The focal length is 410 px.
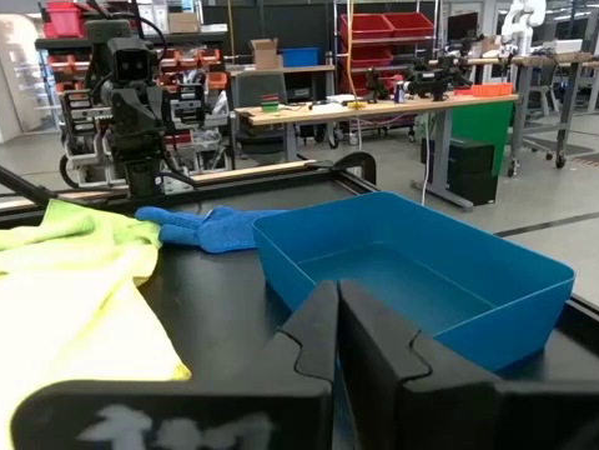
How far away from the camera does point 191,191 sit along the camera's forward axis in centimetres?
72.3

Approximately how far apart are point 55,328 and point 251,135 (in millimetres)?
2769

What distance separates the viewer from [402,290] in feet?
1.38

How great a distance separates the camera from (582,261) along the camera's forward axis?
6.800ft

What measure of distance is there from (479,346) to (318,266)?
225 millimetres

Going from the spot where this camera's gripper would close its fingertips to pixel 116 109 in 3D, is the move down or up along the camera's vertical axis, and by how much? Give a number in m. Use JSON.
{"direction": "up", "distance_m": 0.171}

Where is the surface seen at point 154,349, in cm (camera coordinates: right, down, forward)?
(-12.5, 10.7, 34.6)

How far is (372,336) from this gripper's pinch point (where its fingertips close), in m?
0.04

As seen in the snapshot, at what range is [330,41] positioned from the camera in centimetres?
451.5

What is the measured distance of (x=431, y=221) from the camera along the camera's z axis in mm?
447

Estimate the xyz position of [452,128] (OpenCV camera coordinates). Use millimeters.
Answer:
(1074, -680, 2867)

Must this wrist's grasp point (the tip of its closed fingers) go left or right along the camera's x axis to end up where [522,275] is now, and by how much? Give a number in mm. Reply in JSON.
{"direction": "right", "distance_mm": 183}

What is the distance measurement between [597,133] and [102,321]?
5510 mm

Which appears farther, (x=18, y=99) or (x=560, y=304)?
(x=18, y=99)

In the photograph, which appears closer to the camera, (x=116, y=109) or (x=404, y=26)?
(x=116, y=109)

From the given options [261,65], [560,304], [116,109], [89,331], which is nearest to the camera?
[560,304]

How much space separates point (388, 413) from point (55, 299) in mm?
444

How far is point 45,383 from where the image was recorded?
314 millimetres

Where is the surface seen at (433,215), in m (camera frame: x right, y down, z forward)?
(0.145, -0.010, 0.442)

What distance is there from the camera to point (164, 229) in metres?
0.54

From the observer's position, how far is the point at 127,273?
1.473 feet

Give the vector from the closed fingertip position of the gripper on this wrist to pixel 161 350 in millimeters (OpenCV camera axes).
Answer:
(-127, 88, 235)

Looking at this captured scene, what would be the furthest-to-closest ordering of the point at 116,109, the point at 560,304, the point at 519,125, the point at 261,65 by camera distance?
the point at 261,65
the point at 519,125
the point at 116,109
the point at 560,304

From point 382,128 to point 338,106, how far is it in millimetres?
2552

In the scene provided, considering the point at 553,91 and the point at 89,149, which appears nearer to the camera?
the point at 89,149

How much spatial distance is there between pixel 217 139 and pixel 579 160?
3275 mm

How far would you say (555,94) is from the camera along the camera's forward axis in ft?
11.96
